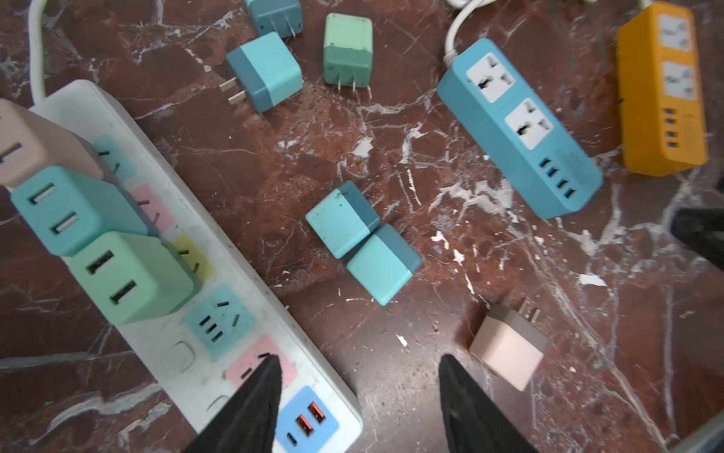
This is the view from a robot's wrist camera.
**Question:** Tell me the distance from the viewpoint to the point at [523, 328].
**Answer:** 0.197 m

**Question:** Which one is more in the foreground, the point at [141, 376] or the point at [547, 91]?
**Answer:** the point at [141, 376]

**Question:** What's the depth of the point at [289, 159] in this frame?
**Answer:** 0.219 m

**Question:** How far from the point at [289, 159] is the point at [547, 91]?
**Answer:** 0.271 m

